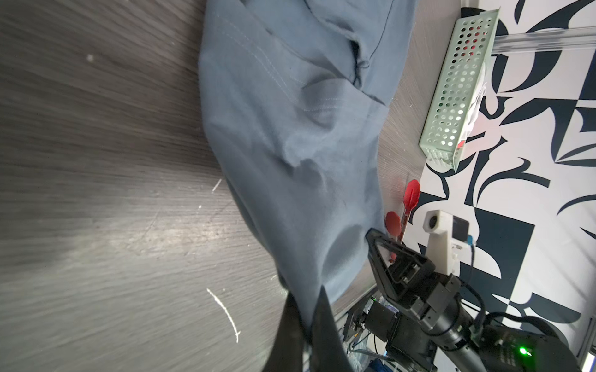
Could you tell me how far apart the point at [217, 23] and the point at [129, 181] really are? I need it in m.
0.089

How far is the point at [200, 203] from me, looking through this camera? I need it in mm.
139

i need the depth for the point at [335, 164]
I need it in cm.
21.5

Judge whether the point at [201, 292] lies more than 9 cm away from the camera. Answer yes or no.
Yes.

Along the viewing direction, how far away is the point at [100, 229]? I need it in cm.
10.5

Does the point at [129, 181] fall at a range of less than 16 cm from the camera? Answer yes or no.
Yes.

